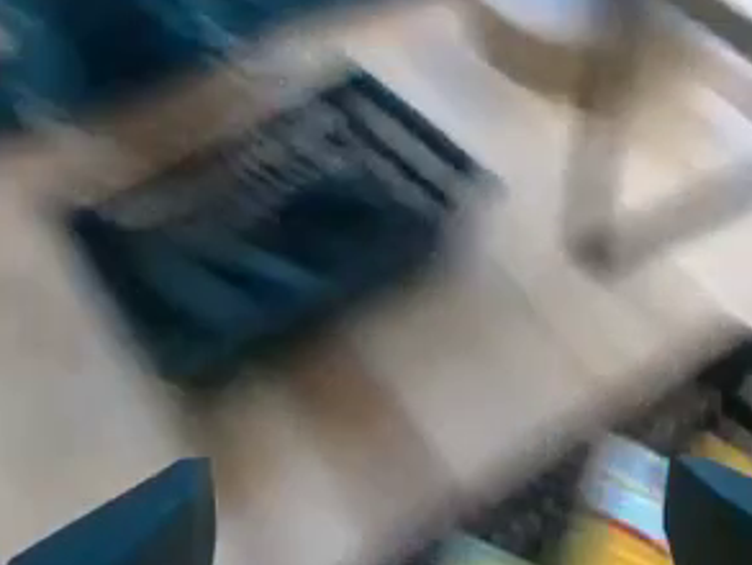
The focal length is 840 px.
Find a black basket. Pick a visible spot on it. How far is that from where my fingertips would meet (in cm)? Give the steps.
Where the fingertips would meet: at (459, 485), depth ≈ 10.9 cm
Black basket: at (296, 217), depth ≈ 36.1 cm
Ahead = object depth − fingertip depth = 36.1 − 10.9 = 25.2 cm
Right of the fingertips ≈ -4.6 cm
Down from the fingertips ≈ -7.3 cm
Distance = √(ahead² + right² + down²) = √(25.2² + (-4.6)² + (-7.3)²) = 26.6 cm
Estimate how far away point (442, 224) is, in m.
0.348
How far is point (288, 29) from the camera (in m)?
0.489
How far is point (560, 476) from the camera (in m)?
0.251
